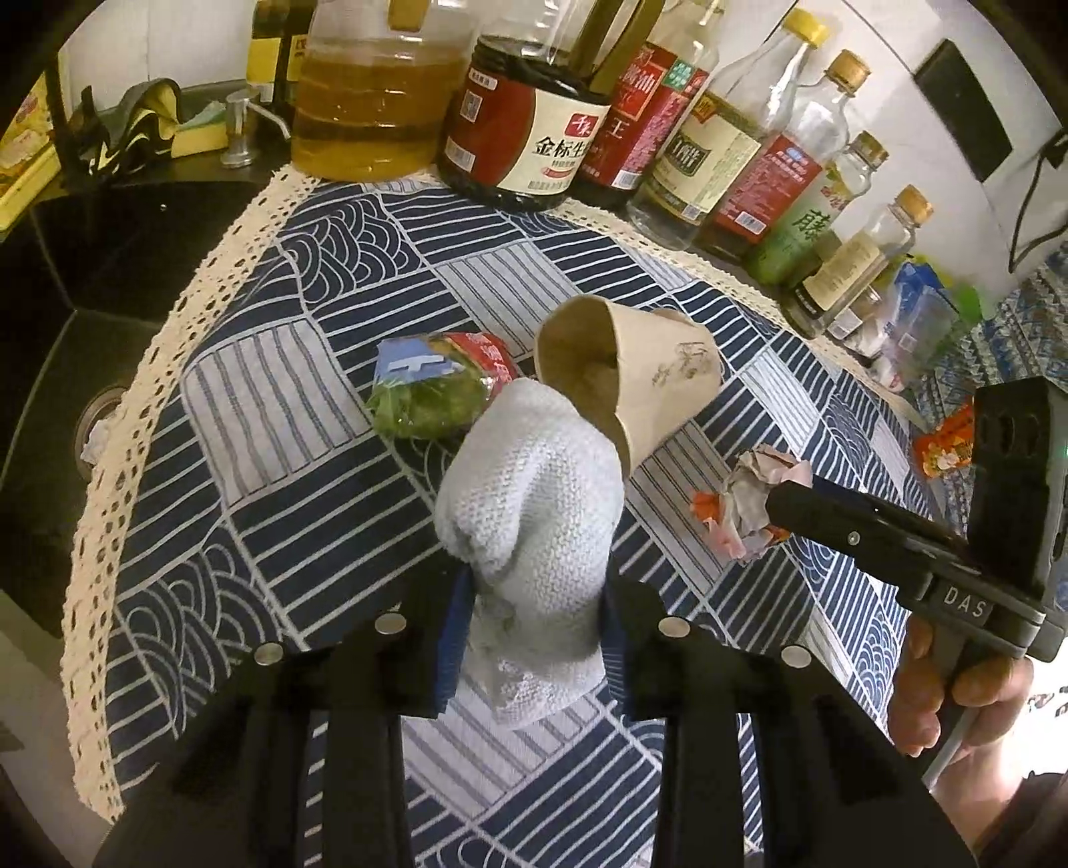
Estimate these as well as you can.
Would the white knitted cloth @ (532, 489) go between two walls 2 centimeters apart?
no
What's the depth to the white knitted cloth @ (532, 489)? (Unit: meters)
0.10
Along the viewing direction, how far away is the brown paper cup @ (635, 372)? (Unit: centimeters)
15
